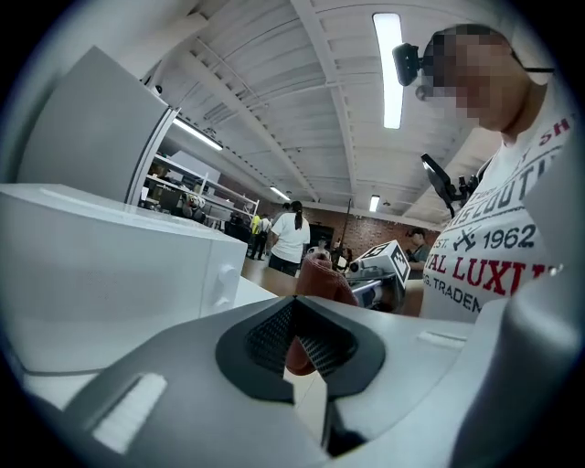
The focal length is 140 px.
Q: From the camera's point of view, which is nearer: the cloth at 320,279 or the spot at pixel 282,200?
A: cloth at 320,279
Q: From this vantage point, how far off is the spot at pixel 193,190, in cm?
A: 274.7
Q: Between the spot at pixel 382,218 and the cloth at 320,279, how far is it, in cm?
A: 524.7
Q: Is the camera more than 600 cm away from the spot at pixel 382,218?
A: Nope
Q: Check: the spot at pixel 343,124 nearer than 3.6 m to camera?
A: Yep
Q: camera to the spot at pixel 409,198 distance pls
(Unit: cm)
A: 322.4
